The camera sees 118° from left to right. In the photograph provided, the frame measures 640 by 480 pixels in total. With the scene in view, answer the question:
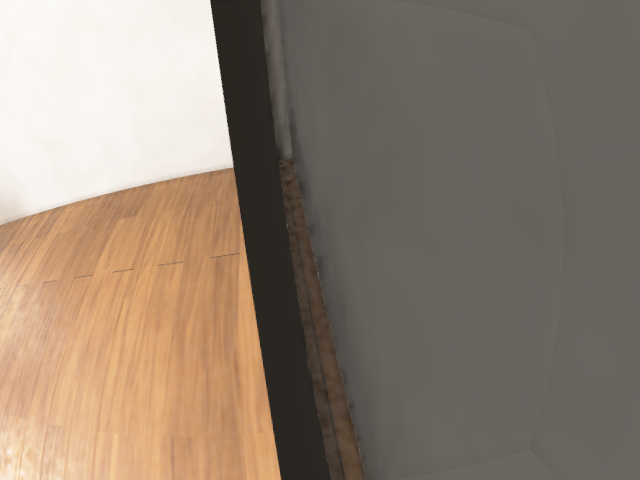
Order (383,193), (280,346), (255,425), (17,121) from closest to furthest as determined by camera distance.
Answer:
(280,346) → (383,193) → (255,425) → (17,121)

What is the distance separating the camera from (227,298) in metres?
1.208

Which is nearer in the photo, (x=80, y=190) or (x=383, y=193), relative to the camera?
(x=383, y=193)

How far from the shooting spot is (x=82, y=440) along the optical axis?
2.319 feet

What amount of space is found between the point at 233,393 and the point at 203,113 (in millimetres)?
1620

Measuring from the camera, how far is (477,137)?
0.134 meters

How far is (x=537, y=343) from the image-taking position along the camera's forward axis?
0.107 metres

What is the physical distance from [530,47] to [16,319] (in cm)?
207.2

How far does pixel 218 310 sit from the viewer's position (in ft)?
3.815

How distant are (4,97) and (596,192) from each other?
279.9 centimetres

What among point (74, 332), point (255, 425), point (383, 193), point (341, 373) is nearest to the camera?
point (383, 193)

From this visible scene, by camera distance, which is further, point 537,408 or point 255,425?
point 255,425

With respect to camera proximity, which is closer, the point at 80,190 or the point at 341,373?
the point at 341,373

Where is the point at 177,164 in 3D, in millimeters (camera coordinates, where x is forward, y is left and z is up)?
(1941, 984, 521)

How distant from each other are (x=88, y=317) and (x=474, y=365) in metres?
1.534

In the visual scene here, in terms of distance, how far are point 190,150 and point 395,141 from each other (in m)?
1.968

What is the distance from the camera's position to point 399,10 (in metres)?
0.175

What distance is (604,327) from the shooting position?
0.230 ft

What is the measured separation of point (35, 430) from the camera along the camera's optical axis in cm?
68.2

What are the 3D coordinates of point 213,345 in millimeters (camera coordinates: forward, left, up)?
(1043, 390, -386)

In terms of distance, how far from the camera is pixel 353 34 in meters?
0.288

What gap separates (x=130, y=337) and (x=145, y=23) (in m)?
1.687

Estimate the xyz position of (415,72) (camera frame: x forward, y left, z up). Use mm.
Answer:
(181, -64, 113)
